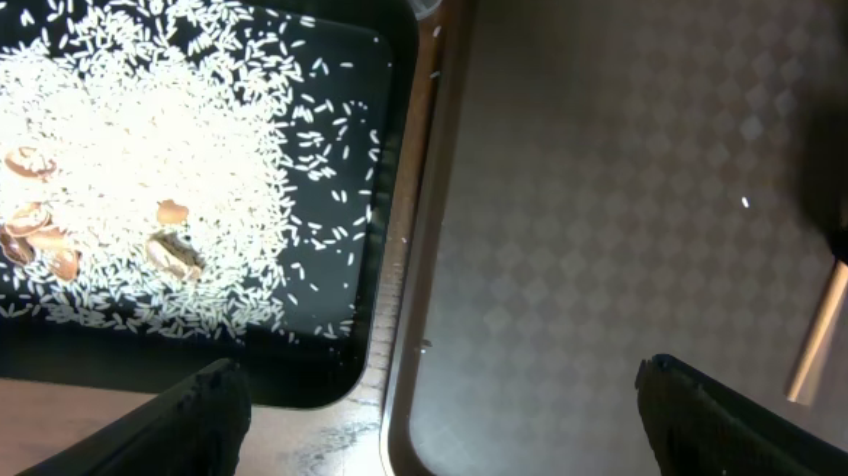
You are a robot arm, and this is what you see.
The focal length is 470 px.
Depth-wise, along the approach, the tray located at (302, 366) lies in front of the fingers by 10.8 cm.
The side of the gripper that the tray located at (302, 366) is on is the left.
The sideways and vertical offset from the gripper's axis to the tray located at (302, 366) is 6.9 cm left and 10.0 cm down.
